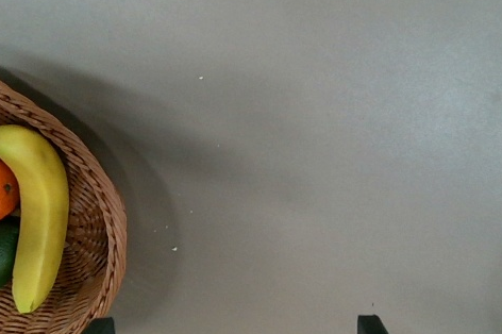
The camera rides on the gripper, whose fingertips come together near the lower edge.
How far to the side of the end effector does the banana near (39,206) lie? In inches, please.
7.8 left
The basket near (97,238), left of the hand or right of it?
left
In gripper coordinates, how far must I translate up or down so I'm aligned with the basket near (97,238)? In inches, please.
1.5 down
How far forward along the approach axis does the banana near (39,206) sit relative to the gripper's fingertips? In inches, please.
8.9
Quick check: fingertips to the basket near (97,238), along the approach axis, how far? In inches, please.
10.3
